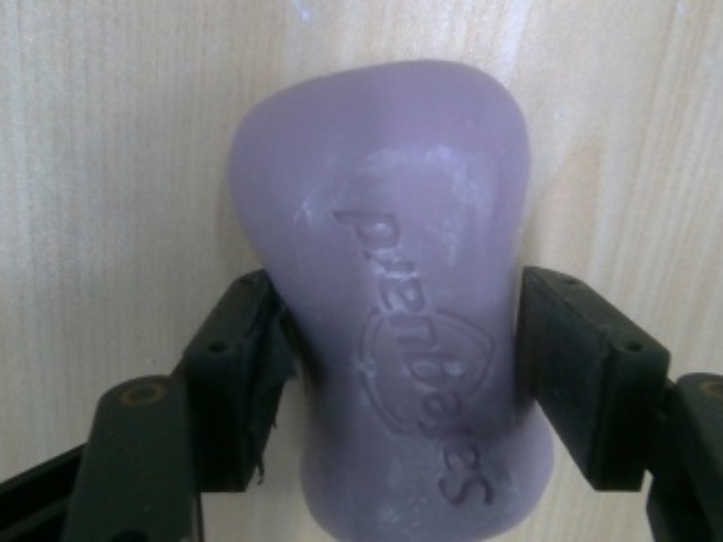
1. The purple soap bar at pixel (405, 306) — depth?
Looks like 7.3 cm.
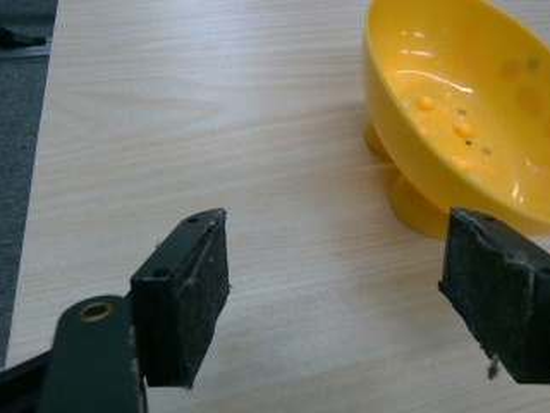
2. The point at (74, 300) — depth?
Looks like 13.5 cm.
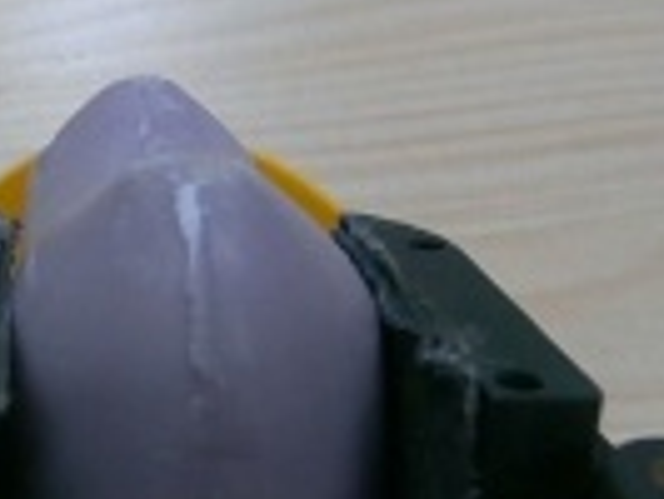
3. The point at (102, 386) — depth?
Looks like 7.7 cm.
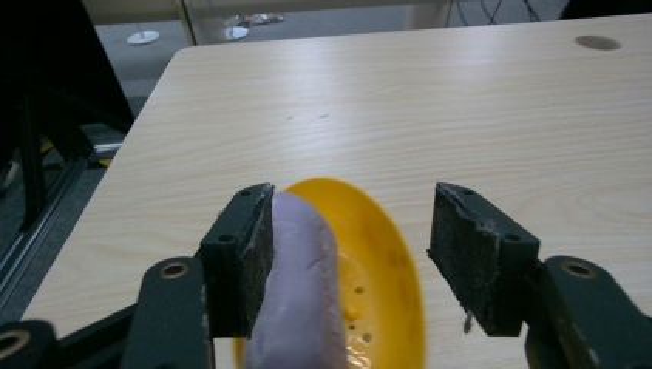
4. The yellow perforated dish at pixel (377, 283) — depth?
Looks like 16.4 cm.
